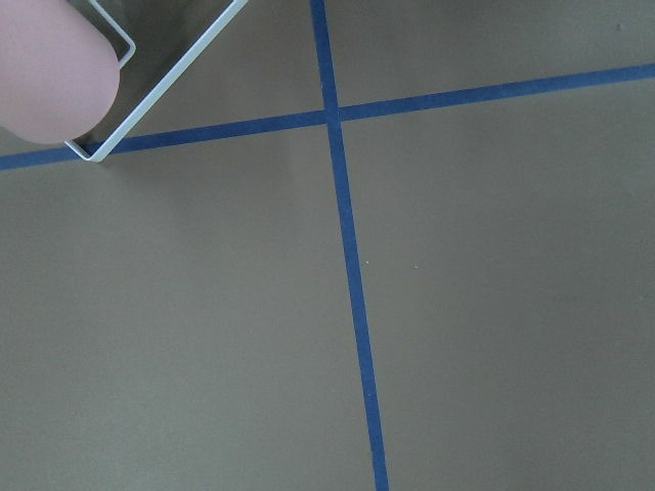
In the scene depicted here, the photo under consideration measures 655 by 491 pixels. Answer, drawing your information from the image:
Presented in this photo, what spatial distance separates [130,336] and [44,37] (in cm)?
20.9

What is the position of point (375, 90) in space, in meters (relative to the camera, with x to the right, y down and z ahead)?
(0.033, -0.111, 0.335)

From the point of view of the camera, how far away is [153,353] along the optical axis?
1.168 feet

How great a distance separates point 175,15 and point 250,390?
27.4 cm

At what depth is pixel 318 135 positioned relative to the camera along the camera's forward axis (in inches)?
13.32

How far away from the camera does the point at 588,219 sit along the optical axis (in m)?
0.341

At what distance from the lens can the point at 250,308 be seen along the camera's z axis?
35.2 cm

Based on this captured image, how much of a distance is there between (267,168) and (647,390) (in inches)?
12.81

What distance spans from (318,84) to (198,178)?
0.109 metres

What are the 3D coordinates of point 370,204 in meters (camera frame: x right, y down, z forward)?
(0.031, -0.032, 0.343)

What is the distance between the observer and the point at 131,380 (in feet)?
1.176

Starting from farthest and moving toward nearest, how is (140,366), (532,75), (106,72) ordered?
(140,366)
(532,75)
(106,72)

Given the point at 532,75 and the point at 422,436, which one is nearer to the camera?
the point at 532,75

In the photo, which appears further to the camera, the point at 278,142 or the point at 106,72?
the point at 278,142

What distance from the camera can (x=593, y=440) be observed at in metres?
0.357

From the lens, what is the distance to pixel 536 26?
329mm

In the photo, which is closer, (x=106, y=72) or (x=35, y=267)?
(x=106, y=72)

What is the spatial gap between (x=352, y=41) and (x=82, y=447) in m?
0.363

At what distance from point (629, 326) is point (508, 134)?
0.168 m

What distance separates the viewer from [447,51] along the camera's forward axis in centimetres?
33.1

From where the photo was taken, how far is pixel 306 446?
36.1 centimetres

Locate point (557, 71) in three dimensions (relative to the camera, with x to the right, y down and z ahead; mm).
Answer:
(160, -124, 331)

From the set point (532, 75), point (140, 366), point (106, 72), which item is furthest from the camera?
point (140, 366)
